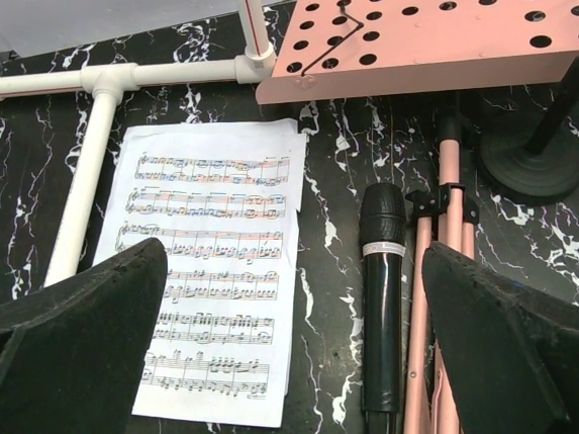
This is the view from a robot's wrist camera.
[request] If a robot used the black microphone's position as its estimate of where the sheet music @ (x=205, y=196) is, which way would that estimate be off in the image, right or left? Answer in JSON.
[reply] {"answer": "right"}
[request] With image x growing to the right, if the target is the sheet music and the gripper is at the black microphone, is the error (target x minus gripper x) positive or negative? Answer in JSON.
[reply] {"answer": "negative"}
